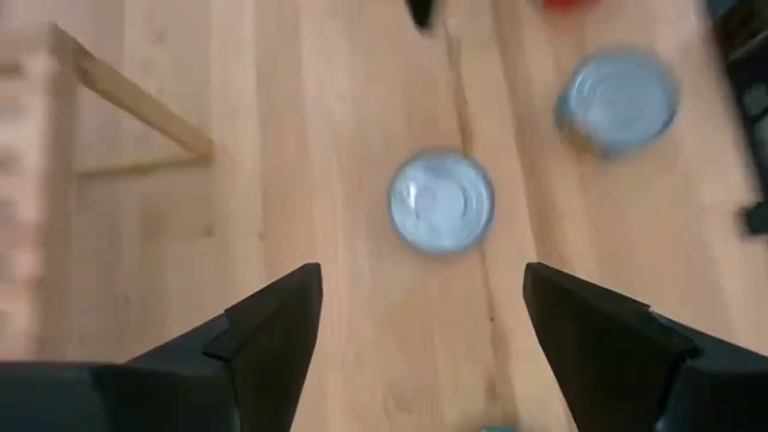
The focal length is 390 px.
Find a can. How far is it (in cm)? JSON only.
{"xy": [441, 201], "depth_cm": 31.2}
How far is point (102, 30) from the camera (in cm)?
40.6
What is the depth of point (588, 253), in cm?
32.4
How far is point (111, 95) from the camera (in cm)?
25.1
